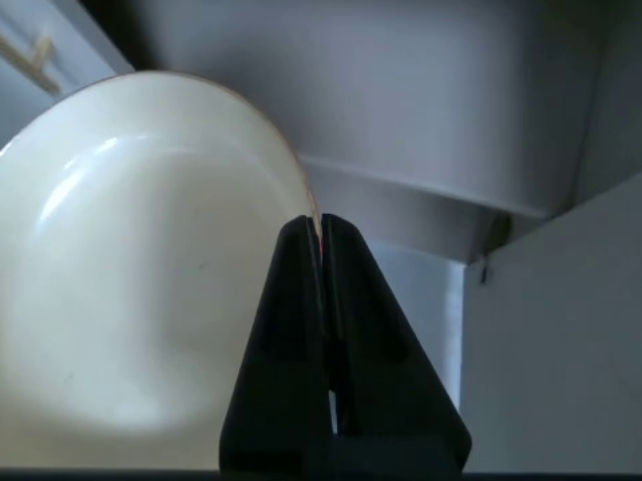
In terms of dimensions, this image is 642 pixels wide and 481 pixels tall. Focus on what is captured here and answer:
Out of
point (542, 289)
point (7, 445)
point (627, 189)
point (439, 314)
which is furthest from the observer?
point (439, 314)

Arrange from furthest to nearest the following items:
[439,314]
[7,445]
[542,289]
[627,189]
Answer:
[439,314], [542,289], [627,189], [7,445]

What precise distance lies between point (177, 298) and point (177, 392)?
1.37 inches

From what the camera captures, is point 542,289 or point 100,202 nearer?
point 100,202

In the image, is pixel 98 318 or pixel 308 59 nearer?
pixel 98 318

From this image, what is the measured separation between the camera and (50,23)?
0.935 feet

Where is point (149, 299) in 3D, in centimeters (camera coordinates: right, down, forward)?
(-6.9, 2.4, 17.0)

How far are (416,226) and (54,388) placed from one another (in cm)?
59.9

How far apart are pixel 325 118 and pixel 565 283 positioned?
0.866ft

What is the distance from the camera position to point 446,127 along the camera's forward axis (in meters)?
0.445

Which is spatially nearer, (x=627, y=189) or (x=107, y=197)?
(x=107, y=197)

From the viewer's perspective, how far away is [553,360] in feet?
1.094

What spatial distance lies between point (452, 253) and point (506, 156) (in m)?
0.273

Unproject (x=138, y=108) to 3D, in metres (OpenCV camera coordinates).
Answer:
(-0.070, -0.050, 0.162)

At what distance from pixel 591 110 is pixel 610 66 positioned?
1.30 inches

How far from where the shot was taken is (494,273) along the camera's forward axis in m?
0.496

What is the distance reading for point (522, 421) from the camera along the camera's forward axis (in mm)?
372

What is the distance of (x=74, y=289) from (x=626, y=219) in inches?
11.48

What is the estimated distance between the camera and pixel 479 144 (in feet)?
1.440

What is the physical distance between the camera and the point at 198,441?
0.149 m

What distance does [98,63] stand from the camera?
1.074ft

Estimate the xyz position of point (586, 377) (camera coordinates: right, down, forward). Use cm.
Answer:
(16.4, 8.5, 28.6)

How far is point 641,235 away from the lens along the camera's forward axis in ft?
0.819
